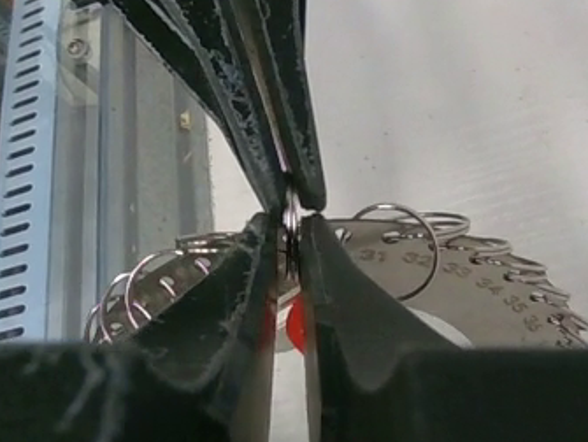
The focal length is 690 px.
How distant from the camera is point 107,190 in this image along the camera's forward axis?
34.6cm

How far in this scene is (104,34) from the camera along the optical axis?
383mm

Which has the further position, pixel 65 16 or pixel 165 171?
pixel 65 16

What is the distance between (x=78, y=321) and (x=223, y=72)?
0.747ft

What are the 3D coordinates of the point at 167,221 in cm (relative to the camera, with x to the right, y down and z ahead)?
(-6.0, 0.0, 32.8)

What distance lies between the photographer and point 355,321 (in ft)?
0.295

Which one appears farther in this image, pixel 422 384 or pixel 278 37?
pixel 278 37

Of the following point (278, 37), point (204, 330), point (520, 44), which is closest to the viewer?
point (204, 330)

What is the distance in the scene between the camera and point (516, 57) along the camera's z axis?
29.6 cm

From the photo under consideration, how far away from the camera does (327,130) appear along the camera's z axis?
314 millimetres

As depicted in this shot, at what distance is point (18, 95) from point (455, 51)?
250 mm

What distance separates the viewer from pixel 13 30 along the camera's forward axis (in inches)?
16.26

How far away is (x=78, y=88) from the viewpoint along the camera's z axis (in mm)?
377

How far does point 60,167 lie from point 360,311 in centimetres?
30.2

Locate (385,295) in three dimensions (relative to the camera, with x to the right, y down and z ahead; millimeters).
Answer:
(13, 10, 99)

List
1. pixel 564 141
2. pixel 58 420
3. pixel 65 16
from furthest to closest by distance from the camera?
pixel 65 16
pixel 564 141
pixel 58 420

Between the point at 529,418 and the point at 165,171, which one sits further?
the point at 165,171

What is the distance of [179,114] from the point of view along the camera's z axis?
34.8 centimetres

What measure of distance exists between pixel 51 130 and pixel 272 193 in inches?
10.63

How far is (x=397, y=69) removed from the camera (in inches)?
12.32

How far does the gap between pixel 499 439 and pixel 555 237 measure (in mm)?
250

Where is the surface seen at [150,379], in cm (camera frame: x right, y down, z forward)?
(-0.7, 0.8, 3.5)

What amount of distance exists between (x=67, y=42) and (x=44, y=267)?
0.447 ft
